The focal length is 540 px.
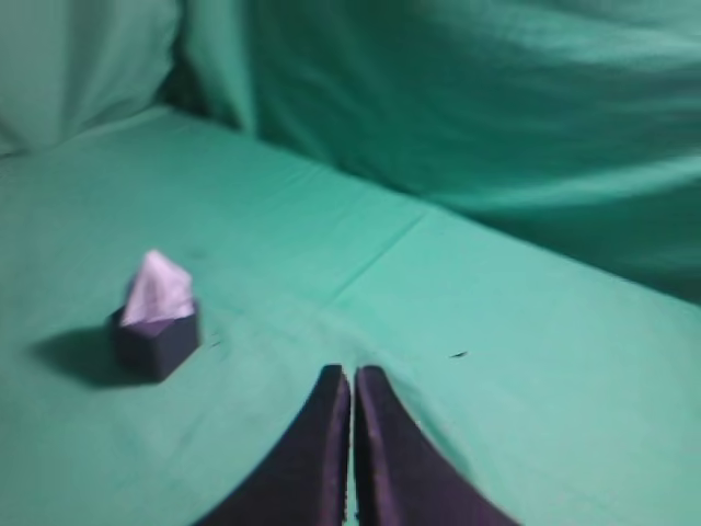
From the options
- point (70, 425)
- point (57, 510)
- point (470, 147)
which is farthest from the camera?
point (470, 147)

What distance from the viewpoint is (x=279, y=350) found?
55.3 centimetres

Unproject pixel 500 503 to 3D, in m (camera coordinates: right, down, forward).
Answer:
(0.120, 0.213, 0.444)

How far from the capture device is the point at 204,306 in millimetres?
595

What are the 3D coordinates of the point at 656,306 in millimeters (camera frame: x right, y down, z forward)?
(371, 77, 662)

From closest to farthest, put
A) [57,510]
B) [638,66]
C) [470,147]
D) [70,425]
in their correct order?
[57,510], [70,425], [638,66], [470,147]

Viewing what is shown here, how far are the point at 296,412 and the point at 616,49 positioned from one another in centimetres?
52.1

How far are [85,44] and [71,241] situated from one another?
337 millimetres

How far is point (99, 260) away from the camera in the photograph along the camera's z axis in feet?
2.104

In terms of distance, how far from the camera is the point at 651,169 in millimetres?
649

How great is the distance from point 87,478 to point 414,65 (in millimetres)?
609

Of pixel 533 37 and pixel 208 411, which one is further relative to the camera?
pixel 533 37

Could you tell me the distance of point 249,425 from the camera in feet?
1.560

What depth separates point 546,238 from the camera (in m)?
0.763

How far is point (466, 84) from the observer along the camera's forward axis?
71.8 cm

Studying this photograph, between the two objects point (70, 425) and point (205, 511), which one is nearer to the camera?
point (205, 511)

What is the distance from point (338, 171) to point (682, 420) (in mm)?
576

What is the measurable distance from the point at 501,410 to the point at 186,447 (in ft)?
0.950

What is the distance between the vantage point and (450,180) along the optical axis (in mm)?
799

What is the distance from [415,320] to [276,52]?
0.503 metres

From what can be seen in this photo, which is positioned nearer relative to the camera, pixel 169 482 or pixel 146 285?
pixel 169 482

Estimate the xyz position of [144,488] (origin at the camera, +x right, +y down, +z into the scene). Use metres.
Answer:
(-0.162, 0.190, 0.421)

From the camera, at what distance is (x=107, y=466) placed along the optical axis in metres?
0.433
